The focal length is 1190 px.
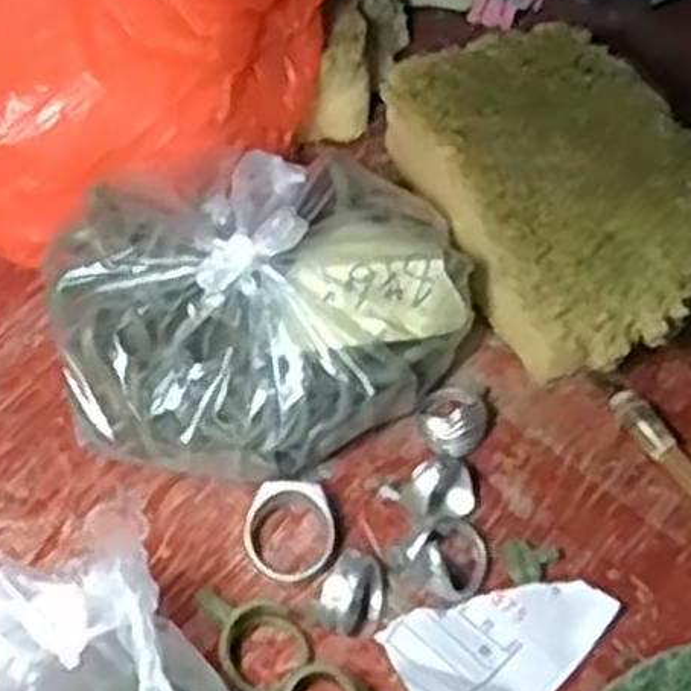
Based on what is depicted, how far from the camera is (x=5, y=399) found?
1.289 ft

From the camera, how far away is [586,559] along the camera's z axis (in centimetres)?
36.8

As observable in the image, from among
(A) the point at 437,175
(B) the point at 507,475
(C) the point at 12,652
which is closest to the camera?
(C) the point at 12,652

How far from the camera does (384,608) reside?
35.2 centimetres

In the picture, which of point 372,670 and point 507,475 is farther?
point 507,475

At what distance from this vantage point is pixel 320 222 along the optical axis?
386 mm

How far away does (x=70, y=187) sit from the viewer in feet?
1.301

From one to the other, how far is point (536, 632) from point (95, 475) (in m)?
0.143

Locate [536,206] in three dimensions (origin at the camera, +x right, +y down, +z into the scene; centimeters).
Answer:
(6.4, -4.7, 40.5)

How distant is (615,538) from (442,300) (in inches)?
3.49

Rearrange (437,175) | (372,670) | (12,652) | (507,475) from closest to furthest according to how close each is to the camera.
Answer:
(12,652) < (372,670) < (507,475) < (437,175)

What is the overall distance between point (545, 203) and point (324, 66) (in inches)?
4.30

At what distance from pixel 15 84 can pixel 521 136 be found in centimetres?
17.7

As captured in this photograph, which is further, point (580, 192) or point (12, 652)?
point (580, 192)

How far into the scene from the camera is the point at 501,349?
0.416m

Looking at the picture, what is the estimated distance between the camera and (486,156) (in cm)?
41.6

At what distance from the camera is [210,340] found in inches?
14.14

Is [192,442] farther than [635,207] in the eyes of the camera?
No

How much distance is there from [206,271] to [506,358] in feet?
0.380

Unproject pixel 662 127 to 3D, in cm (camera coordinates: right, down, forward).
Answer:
(11.1, -7.7, 42.8)

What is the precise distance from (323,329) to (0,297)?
129mm

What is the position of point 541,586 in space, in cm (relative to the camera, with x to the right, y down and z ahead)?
(5.6, 7.0, 36.0)

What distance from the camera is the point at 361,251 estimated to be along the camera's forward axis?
15.05 inches
